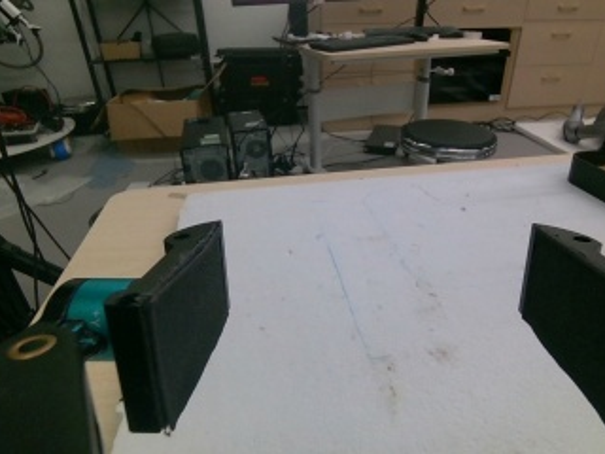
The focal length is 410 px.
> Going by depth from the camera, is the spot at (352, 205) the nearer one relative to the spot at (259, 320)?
no
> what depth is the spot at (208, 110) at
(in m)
I'd say 2.539 m.
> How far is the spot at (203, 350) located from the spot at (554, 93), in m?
3.195 m or so.
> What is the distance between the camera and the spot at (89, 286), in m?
Approximately 0.083 m.
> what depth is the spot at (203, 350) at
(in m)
Close to 0.086 m.
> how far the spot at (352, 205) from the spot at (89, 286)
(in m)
~0.356 m
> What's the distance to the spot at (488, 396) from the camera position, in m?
0.219 m, roughly.
